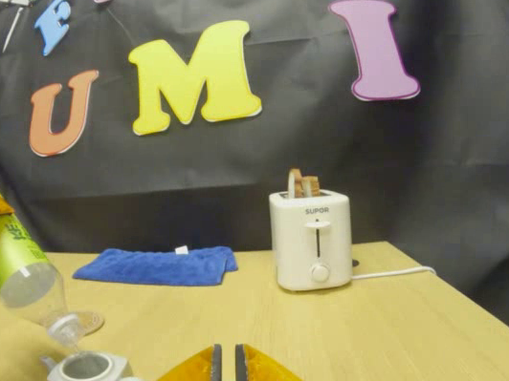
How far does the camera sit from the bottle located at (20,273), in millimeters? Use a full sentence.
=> The camera is separated from the bottle located at (20,273) by 192 millimeters.
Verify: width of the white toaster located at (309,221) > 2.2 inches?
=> yes
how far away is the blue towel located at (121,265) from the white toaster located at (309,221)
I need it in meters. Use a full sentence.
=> The blue towel located at (121,265) lies at a distance from the white toaster located at (309,221) of about 0.447 meters.
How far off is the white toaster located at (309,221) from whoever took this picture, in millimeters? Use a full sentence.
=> The distance between the lens and the white toaster located at (309,221) is 465 millimeters.
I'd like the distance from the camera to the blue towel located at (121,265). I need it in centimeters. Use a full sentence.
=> From where the picture was taken, the blue towel located at (121,265) is about 69.8 centimeters away.
